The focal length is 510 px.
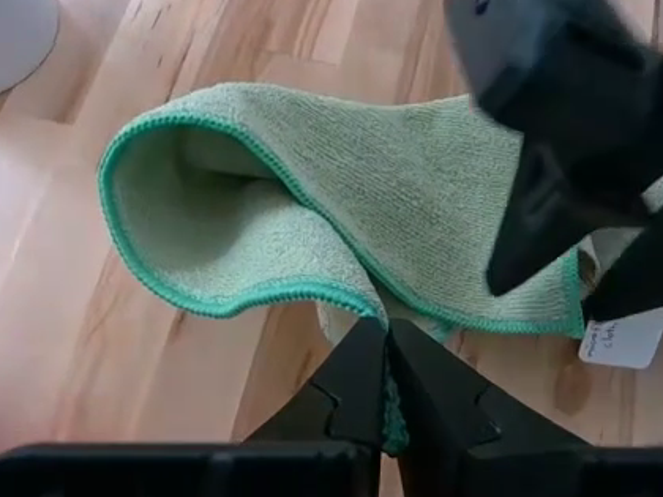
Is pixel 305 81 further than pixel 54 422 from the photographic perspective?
Yes

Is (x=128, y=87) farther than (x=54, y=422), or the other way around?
(x=128, y=87)

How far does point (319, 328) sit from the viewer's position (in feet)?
0.849

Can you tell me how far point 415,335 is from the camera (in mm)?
93

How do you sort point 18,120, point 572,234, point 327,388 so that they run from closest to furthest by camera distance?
1. point 327,388
2. point 572,234
3. point 18,120

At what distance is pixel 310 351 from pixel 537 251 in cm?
13.3

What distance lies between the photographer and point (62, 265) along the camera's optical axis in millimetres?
270

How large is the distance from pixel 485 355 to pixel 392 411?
0.178 m

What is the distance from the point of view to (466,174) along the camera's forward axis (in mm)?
241

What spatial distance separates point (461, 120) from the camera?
9.65 inches

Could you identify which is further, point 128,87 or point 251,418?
point 128,87

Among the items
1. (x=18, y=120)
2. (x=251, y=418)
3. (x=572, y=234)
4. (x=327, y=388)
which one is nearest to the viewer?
(x=327, y=388)

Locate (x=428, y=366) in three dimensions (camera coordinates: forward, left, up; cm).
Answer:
(7.9, -1.5, -1.8)

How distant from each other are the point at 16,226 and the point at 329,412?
0.273m

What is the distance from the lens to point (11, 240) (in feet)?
0.901

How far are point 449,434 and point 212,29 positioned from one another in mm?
306

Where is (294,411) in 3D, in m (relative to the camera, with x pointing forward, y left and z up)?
(0.065, 0.005, -0.021)

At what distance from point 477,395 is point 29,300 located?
10.35 inches

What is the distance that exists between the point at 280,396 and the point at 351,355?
0.177m

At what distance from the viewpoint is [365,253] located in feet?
0.671

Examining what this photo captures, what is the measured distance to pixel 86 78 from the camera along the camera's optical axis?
302mm

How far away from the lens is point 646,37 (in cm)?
30.4

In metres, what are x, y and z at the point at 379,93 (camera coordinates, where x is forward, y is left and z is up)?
(0.296, -0.028, 0.089)
